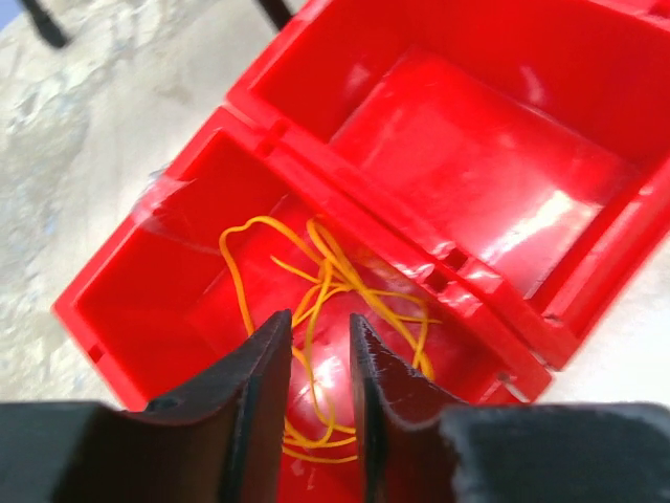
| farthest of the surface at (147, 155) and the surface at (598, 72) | the surface at (147, 155) |
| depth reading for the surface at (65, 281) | 28 cm |
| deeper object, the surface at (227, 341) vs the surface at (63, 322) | the surface at (227, 341) |
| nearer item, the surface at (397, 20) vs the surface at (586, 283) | the surface at (586, 283) |
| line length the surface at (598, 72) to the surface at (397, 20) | 10 cm |
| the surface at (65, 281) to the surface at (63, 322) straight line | 13 cm |
